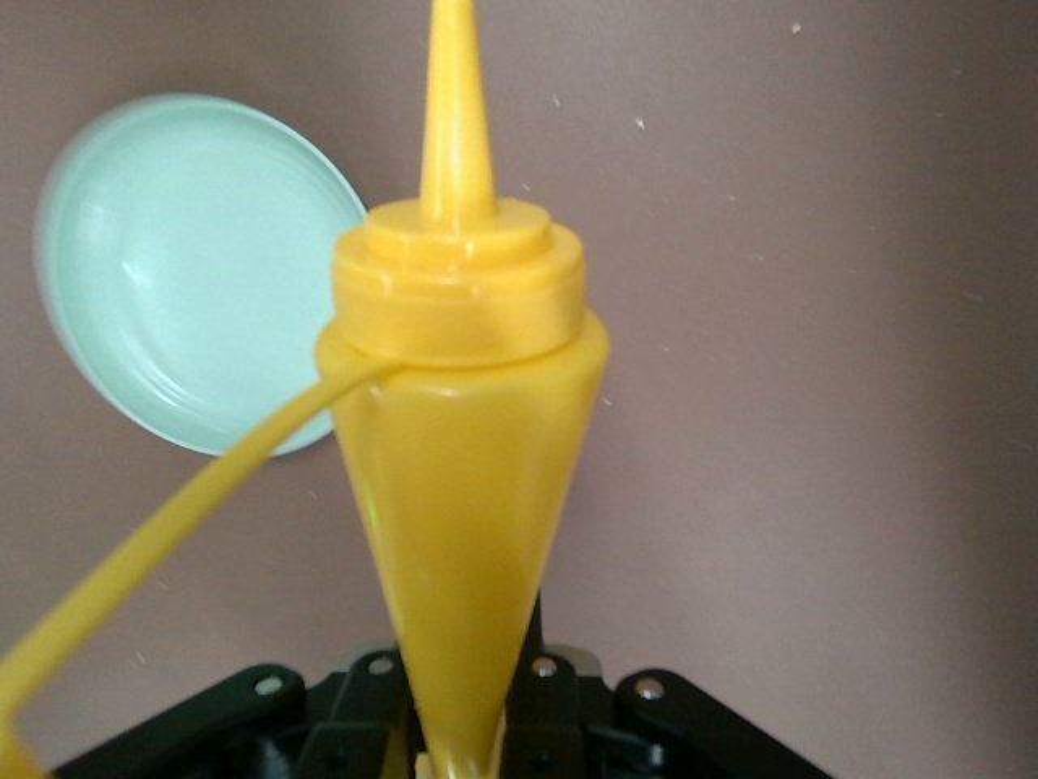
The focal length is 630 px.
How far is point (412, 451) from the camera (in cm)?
8.3
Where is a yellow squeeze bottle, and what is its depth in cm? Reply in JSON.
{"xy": [459, 279], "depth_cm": 8.1}
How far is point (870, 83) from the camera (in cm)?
32.0
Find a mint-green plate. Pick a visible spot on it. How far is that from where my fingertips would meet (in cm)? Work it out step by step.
Where the fingertips would meet: at (481, 620), depth ≈ 16.4 cm
Mint-green plate: at (192, 218), depth ≈ 36.0 cm
Ahead = object depth − fingertip depth = 36.0 − 16.4 = 19.6 cm
Right of the fingertips ≈ -18.0 cm
Down from the fingertips ≈ -16.0 cm
Total distance = √(ahead² + right² + down²) = √(19.6² + (-18.0)² + (-16.0)²) = 31.1 cm
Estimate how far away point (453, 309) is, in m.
0.080
